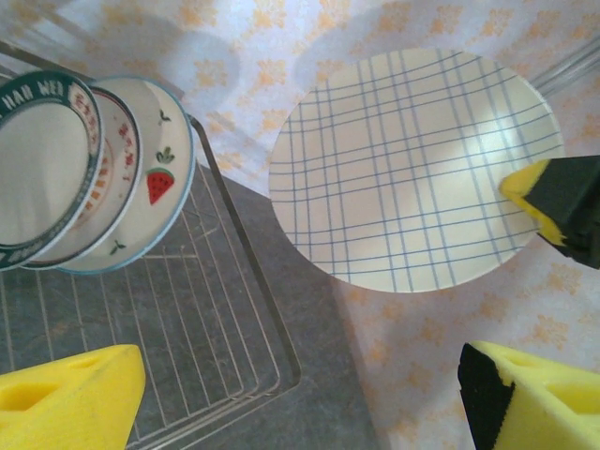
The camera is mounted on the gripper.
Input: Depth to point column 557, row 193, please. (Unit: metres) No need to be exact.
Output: 0.26
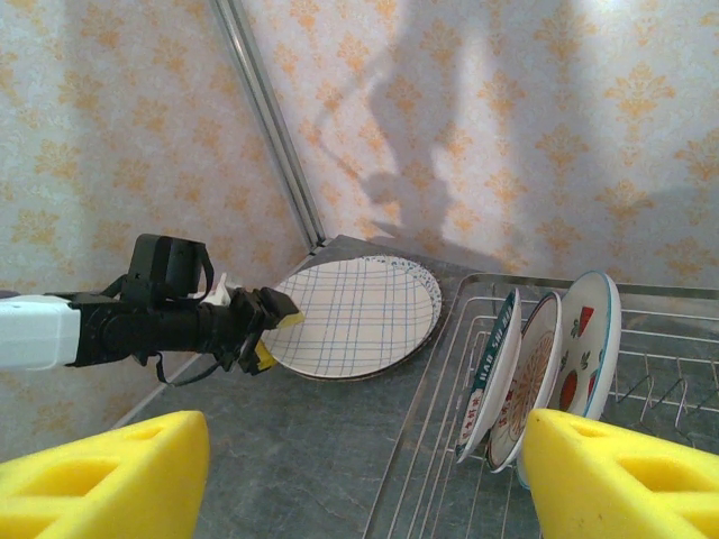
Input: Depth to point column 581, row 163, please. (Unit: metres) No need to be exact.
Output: 0.51
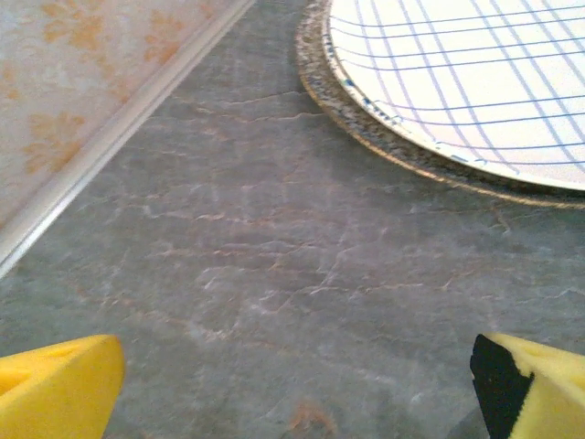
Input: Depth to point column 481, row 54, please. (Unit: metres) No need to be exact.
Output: 0.22
